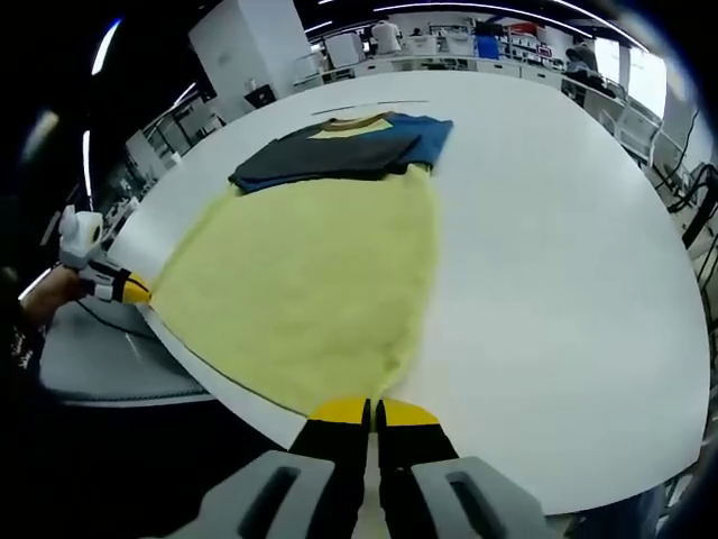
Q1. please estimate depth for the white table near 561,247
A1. 13.5 cm.

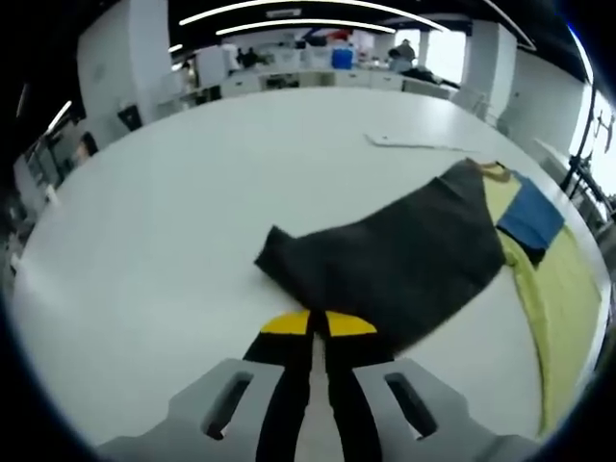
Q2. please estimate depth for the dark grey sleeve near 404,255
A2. 15.4 cm.

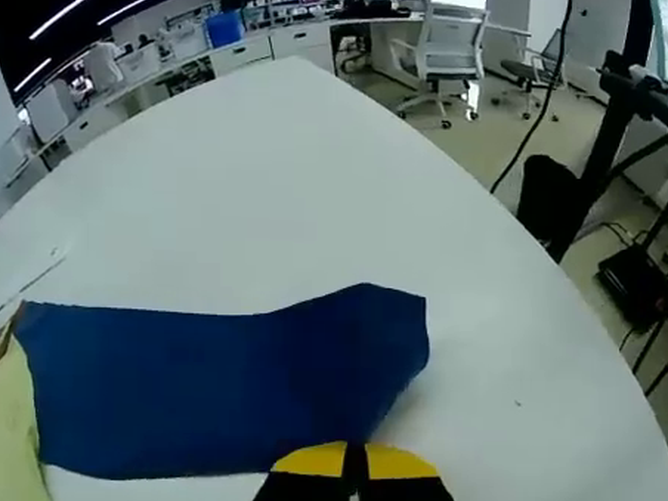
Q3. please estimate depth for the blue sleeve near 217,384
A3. 15.3 cm.

